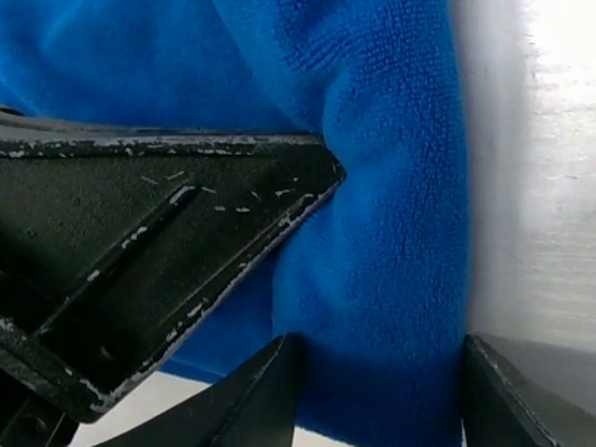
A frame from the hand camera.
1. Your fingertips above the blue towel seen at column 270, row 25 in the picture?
no
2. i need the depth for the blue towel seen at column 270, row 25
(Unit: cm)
about 12.5 cm
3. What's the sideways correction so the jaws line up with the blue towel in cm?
2.3 cm left
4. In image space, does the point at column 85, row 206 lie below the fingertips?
no
